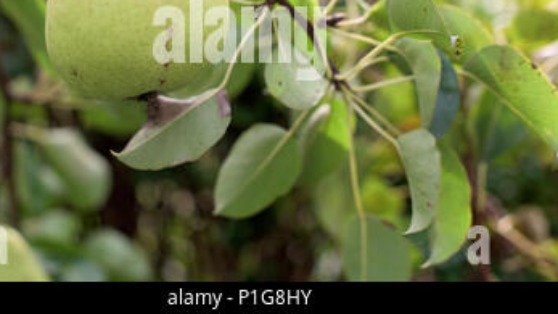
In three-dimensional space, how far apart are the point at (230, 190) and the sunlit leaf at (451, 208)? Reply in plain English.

Measured point to point, the point at (230, 190) and the sunlit leaf at (451, 208) are 10.5 centimetres apart.

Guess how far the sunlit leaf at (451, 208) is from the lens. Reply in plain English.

The camera depth at the sunlit leaf at (451, 208) is 48.8 centimetres.

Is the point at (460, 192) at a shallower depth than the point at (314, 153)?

yes

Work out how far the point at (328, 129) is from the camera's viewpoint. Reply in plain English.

The distance from the camera to the point at (328, 129) is 55.1 centimetres.

